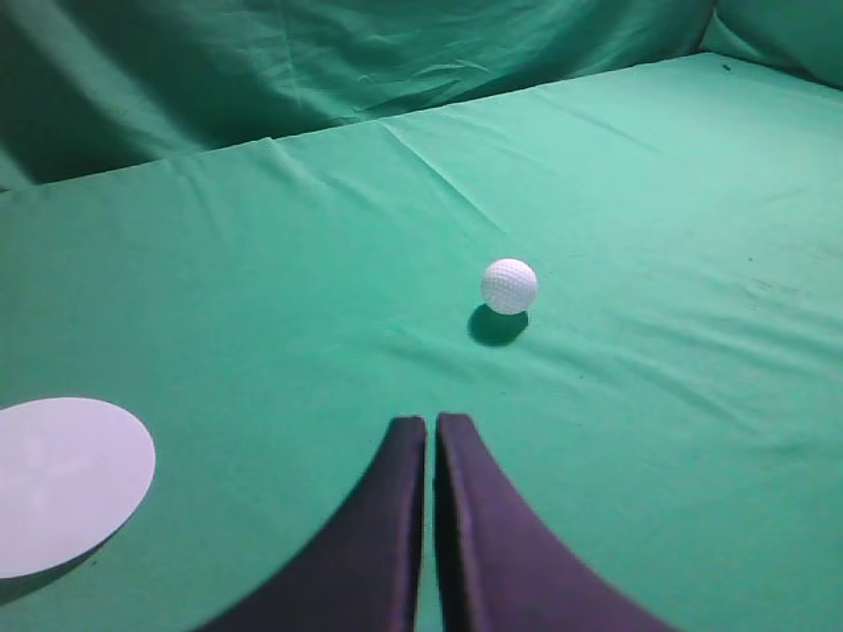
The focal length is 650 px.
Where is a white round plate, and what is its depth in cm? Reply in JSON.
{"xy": [77, 457], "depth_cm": 36.6}
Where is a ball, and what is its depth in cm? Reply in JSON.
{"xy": [510, 283], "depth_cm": 44.8}
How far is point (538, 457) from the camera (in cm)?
36.7
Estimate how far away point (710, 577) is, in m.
0.309
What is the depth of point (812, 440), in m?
0.373
